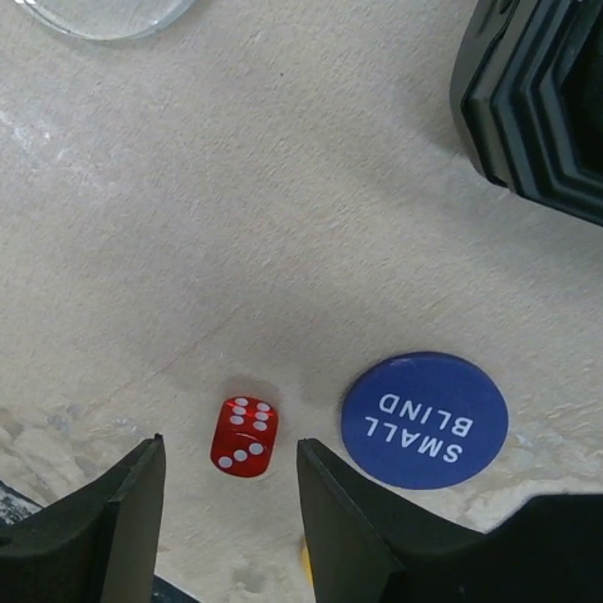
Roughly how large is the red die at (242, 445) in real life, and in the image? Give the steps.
True span ≈ 2.3 cm
Opposite edges: (235, 476), (254, 399)
Apparent span = √((254 − 235)² + (476 − 399)²) = 79 px
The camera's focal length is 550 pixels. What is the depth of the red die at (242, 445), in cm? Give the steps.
Distance = focal length × true span ÷ apparent span = 550 × 2.3 ÷ 79 = 16.0 cm
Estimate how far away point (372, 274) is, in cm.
14.9
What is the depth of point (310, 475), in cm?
11.9
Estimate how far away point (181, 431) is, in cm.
18.0
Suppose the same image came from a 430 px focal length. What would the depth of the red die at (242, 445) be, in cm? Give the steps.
Distance = focal length × true span ÷ apparent span = 430 × 2.3 ÷ 79 = 12.5 cm
